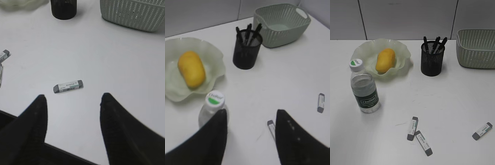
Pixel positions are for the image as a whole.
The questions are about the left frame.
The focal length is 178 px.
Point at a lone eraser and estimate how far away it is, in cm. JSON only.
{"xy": [68, 86], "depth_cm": 37.8}
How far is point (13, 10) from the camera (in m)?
0.541
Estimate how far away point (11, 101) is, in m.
0.366
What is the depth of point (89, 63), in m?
0.428
